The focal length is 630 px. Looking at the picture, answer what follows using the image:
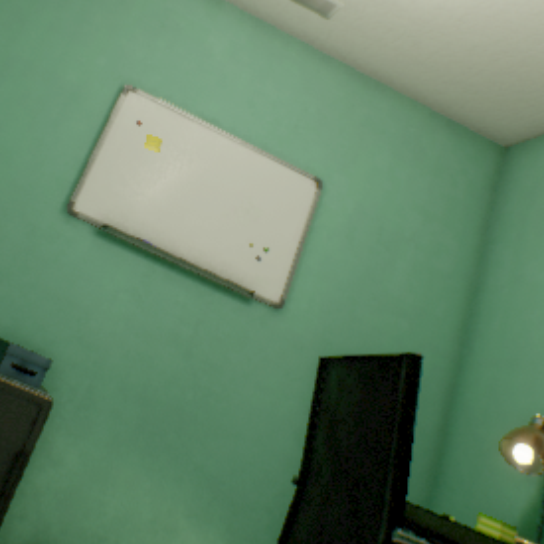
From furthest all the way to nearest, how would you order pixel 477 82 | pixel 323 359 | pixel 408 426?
pixel 477 82 > pixel 323 359 > pixel 408 426

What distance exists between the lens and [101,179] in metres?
2.52

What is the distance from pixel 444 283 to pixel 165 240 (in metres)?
1.35

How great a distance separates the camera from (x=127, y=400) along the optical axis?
2.52m

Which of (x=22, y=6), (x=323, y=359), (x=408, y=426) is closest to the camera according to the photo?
(x=408, y=426)

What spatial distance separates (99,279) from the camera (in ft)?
8.22

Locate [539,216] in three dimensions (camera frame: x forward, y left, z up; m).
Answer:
(3.00, -1.15, 0.28)

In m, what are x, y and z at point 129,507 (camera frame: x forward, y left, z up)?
(2.50, 0.55, -0.84)

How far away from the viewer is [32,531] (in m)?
2.35

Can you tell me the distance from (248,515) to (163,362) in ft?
2.16

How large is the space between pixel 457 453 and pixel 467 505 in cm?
21

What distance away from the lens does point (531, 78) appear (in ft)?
9.10

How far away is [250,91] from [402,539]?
6.97ft

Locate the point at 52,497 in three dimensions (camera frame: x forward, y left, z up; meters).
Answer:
(2.39, 0.81, -0.79)

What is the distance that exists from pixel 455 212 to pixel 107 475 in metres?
1.97

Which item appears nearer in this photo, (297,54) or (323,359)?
(323,359)

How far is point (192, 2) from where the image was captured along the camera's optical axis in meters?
2.76

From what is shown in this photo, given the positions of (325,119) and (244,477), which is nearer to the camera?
(244,477)

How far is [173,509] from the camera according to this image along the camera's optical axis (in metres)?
2.56

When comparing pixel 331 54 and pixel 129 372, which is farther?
pixel 331 54

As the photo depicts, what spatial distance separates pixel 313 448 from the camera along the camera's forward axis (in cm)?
160

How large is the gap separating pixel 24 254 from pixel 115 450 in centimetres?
81

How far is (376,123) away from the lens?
310 cm
